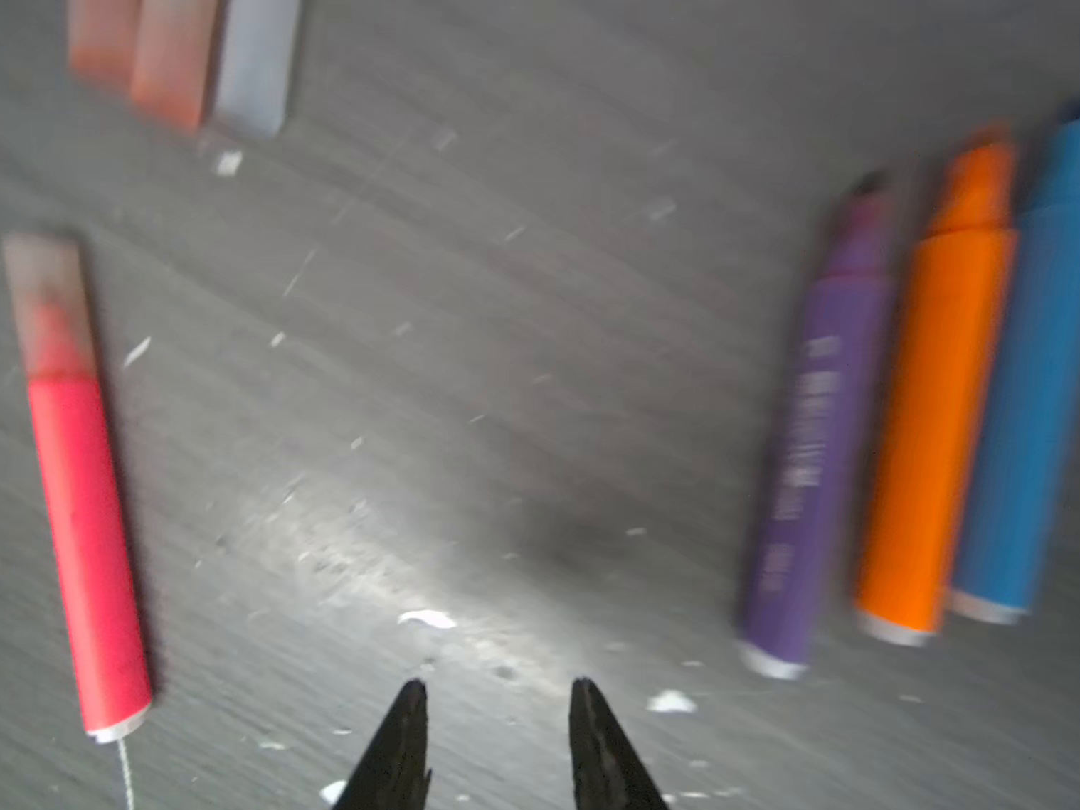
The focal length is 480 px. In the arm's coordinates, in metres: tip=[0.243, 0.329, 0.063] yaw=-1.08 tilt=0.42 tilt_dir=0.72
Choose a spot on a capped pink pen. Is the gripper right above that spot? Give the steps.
Capped pink pen: at (87, 518)
Spot straight below the gripper: (515, 604)
Offset right in the picture ≈ -0.119 m
Offset up in the picture ≈ 0.026 m
Picture right, in the arm's axes = (cos(yaw), sin(yaw)) = (cos(-1.08), sin(-1.08)) = (0.471, -0.882)
Picture up, in the arm's axes = (-sin(yaw), cos(yaw)) = (0.882, 0.471)
Move = offset right * picture right + offset up * picture up = -0.119 * (0.471, -0.882) + 0.026 * (0.882, 0.471) = (-0.033, 0.117) m
Target = tip + move = (0.243, 0.329) + (-0.033, 0.117) = (0.210, 0.446) m
Length of the move = sqrt((-0.033)^2 + 0.117^2) = 0.122 m
Lined up (within 0.02 m)? 0.122 >= 0.02, so no
